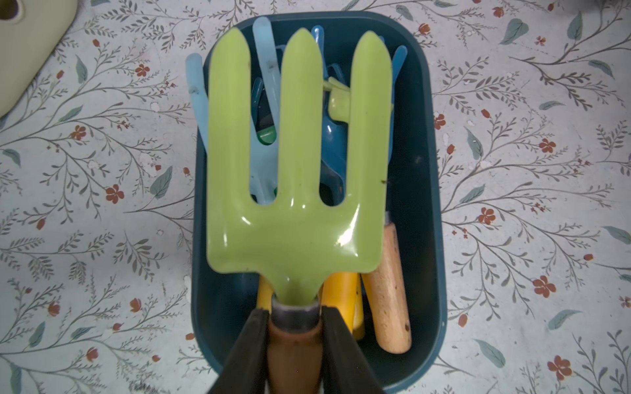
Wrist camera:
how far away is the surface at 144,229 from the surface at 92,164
That's roughly 3in.

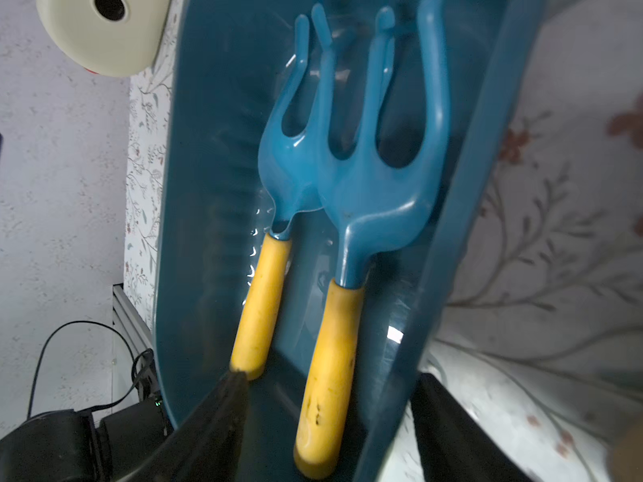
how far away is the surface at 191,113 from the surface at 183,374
That's roughly 6in.

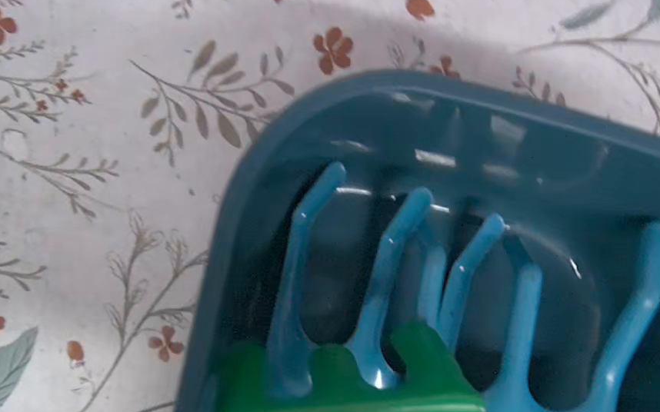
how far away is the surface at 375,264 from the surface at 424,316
That's roughly 1in.

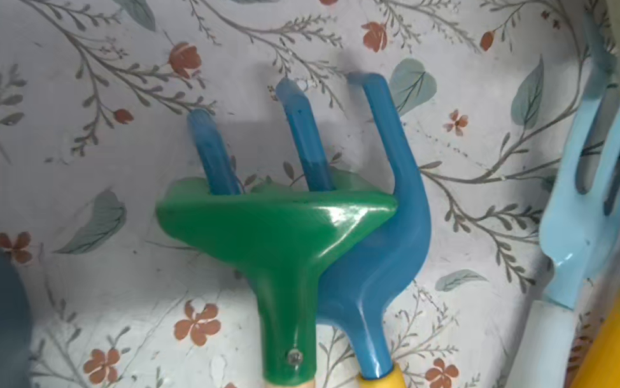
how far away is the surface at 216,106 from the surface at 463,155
That's roughly 4in.

